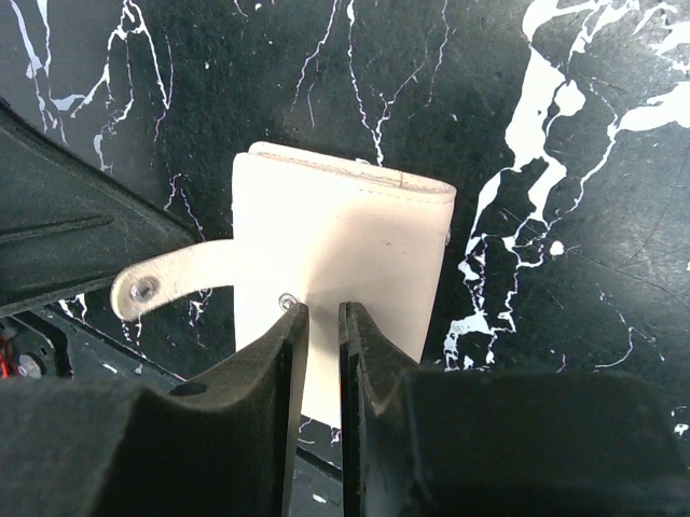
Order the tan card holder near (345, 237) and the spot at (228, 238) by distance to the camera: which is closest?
tan card holder near (345, 237)
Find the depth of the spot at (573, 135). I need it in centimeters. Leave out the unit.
11.7
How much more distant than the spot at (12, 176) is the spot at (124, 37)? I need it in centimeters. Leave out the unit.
3.1
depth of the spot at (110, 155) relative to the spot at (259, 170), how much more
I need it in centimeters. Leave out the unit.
4.7
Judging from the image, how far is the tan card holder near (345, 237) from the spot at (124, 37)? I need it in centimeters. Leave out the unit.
11.9
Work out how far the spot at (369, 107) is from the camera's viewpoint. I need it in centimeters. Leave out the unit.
13.6
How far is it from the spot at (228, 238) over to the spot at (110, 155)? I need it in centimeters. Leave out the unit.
6.8
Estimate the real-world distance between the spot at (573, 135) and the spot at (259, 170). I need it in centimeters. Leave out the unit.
9.6
